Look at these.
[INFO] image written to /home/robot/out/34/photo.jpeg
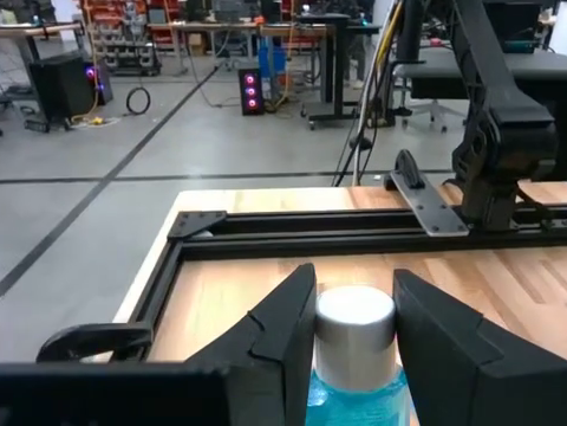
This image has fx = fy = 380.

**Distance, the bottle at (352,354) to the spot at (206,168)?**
Roughly 283 cm.

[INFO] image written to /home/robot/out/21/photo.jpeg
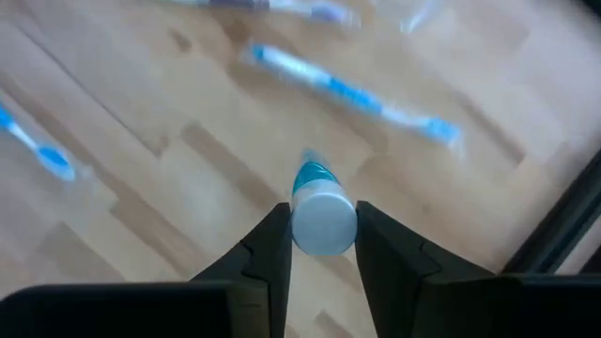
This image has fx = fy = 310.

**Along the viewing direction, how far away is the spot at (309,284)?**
Roughly 25 cm.

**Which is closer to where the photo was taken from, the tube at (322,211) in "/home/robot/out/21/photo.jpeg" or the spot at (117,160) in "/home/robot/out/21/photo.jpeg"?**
The tube at (322,211) in "/home/robot/out/21/photo.jpeg".

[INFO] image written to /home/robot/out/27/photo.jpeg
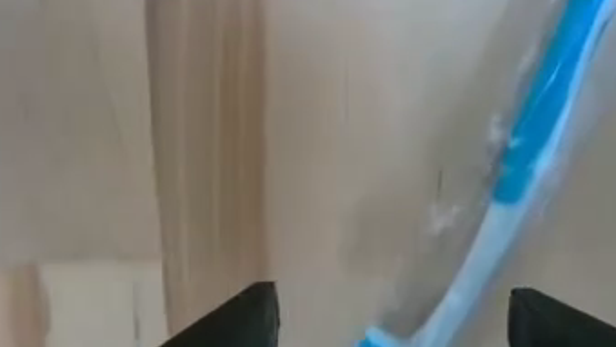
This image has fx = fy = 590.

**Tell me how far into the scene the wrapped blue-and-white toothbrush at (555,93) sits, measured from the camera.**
Roughly 11 cm.

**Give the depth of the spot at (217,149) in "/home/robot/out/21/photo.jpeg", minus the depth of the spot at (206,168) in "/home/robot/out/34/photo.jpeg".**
-259 cm.

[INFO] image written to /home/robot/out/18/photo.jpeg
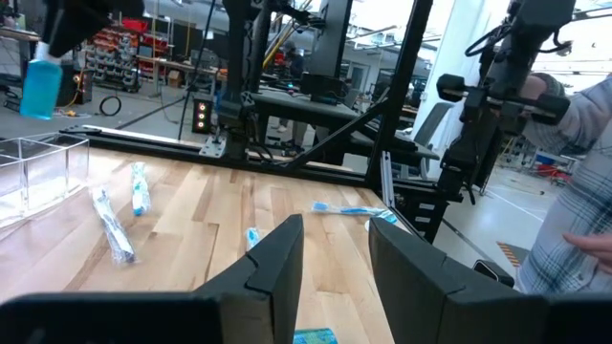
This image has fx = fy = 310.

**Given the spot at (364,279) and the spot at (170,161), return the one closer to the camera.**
The spot at (364,279).

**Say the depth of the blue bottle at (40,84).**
Roughly 36 cm.

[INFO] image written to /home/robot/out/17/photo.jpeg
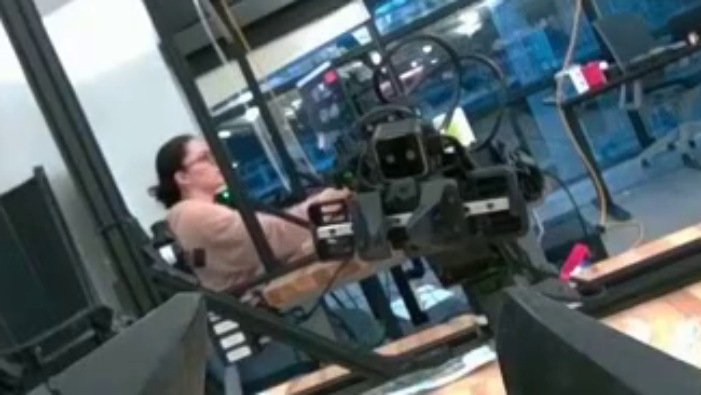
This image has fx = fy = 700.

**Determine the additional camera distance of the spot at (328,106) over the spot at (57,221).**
Roughly 54 cm.

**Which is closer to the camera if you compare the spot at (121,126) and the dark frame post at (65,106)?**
The dark frame post at (65,106).

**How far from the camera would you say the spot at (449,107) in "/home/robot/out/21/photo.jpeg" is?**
Roughly 27 cm.

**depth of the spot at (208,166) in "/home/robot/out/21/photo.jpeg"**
Roughly 25 cm.

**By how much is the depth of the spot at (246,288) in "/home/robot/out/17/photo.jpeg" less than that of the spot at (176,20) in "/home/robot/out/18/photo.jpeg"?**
163 cm.

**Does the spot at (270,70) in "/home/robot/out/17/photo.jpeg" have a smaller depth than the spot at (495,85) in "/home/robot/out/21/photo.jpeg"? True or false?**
False.

